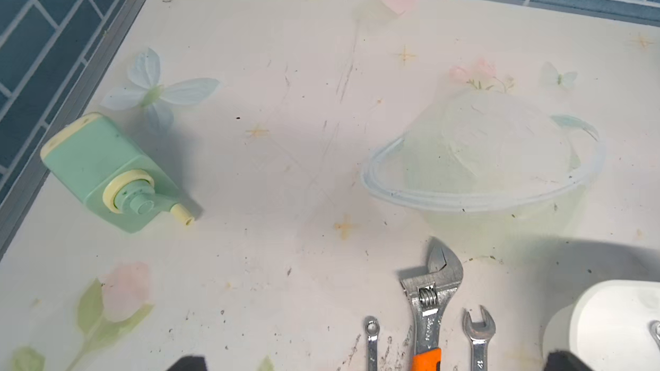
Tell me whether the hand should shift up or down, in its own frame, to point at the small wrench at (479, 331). down
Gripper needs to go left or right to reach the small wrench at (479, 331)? right
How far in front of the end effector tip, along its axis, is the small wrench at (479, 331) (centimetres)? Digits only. 14.5
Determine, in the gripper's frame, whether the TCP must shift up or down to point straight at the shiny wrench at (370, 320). down
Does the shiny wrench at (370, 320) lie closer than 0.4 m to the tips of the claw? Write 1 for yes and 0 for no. 1
